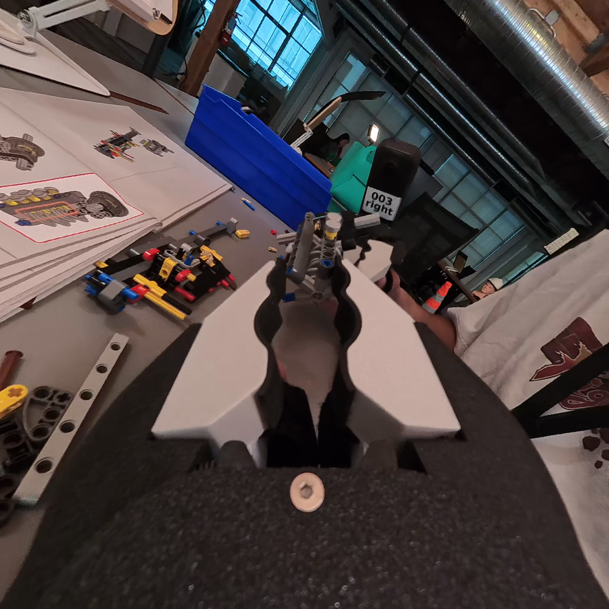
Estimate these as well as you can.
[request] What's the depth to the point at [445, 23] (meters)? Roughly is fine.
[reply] About 4.01 meters from the camera.
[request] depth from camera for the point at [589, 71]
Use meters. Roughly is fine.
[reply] It's 2.85 meters away.
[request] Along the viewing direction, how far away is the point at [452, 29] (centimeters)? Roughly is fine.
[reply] The depth is 400 centimeters.
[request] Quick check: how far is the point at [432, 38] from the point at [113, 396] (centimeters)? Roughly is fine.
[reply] roughly 618 centimeters
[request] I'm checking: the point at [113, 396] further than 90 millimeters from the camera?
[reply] Yes
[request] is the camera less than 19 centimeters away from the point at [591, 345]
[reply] No
